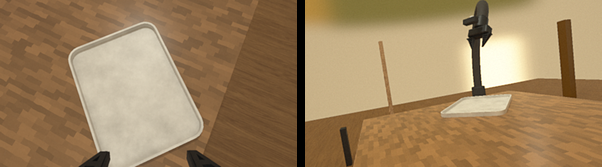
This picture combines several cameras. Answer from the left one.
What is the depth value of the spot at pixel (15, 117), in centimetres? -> ~34.3 cm
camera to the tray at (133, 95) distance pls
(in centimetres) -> ~34.7 cm
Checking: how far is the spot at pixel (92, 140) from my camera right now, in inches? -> ~12.9 in
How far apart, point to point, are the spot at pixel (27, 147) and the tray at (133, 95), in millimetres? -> ~268 mm
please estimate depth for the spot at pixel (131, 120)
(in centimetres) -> ~33.4 cm
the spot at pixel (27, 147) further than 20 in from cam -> No
